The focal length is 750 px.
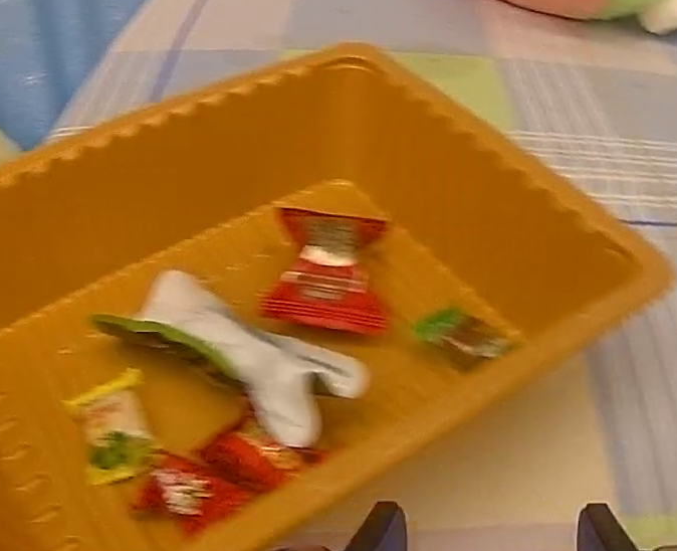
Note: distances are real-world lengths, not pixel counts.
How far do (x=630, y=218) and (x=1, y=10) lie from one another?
0.76 metres

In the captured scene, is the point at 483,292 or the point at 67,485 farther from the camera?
the point at 483,292

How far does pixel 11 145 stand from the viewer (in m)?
0.84

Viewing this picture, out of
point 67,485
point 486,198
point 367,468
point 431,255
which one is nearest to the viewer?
point 367,468

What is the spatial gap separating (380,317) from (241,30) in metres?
0.31

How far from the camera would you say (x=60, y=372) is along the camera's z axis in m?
0.31

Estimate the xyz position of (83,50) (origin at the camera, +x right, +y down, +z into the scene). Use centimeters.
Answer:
(-32.0, -27.3, 85.8)

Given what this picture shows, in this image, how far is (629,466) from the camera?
27.6 centimetres

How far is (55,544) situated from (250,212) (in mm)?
191

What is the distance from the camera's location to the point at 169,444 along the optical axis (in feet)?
0.93

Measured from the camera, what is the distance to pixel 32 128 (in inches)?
35.94

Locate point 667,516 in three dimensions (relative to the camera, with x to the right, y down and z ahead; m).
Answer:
(0.124, 0.093, 0.258)

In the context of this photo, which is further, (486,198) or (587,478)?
(486,198)

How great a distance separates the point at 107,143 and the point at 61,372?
101 mm

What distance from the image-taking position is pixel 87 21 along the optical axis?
0.83 metres

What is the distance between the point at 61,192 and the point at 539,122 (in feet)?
0.94

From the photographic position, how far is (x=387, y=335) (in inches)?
12.75

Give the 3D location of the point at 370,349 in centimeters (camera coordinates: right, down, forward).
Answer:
(1.3, 3.1, 31.9)

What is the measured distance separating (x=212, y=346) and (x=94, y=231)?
94mm

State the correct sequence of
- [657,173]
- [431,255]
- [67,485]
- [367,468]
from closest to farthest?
[367,468] < [67,485] < [431,255] < [657,173]

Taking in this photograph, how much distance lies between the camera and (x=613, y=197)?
1.307ft

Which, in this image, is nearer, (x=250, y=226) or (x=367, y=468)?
(x=367, y=468)

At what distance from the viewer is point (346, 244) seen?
1.046 ft
